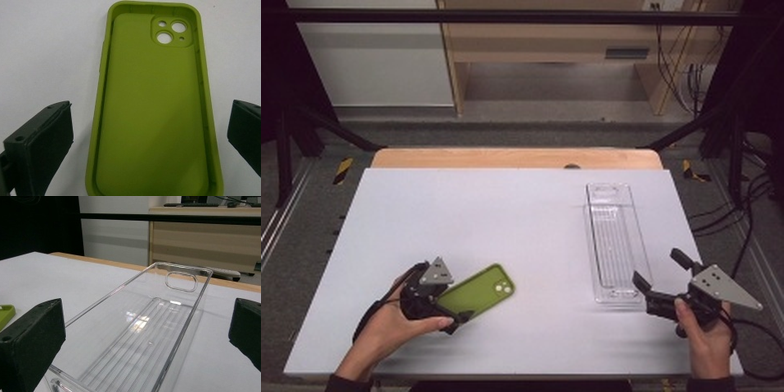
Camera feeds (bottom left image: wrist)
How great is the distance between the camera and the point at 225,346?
0.763ft

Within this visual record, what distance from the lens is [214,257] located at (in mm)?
1339

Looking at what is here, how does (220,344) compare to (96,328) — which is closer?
(96,328)

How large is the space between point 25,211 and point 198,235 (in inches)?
52.26

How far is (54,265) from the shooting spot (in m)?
0.547

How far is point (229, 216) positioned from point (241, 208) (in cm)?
32.3

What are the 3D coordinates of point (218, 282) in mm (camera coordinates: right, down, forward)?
(230, -31, 464)

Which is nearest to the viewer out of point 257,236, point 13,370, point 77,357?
point 13,370

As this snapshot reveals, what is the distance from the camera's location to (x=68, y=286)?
16.07 inches

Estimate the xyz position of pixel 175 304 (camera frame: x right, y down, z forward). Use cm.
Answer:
(8.2, 1.9, 33.0)

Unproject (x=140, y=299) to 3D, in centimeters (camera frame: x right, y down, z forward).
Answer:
(1.6, 0.9, 29.8)

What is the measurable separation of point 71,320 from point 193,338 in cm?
16.5

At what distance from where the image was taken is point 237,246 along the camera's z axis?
1.231m

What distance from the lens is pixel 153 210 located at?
1384 mm

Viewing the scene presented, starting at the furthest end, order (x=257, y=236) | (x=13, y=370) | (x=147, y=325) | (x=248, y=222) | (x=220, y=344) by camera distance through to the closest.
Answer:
(x=257, y=236) > (x=248, y=222) > (x=147, y=325) > (x=220, y=344) > (x=13, y=370)

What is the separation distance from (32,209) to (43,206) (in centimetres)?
9.8

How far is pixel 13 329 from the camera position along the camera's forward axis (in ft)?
0.210

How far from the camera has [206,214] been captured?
1194mm

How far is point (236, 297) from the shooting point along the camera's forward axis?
0.353 meters

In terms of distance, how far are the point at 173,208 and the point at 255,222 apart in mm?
603

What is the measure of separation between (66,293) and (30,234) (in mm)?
1322

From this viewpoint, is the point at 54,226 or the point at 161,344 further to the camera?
the point at 54,226

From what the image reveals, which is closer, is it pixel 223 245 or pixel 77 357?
pixel 77 357
